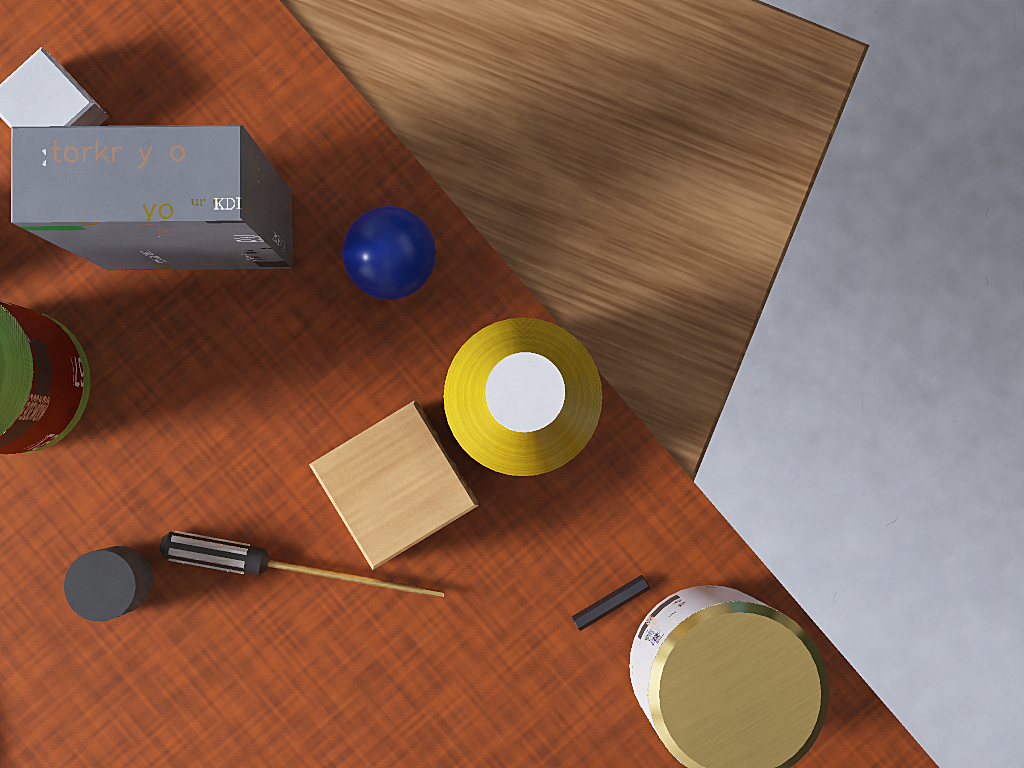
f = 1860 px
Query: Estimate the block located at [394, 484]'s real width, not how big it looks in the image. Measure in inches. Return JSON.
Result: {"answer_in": 2}
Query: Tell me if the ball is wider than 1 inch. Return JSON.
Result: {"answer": true}
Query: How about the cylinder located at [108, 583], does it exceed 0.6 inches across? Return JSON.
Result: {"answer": true}
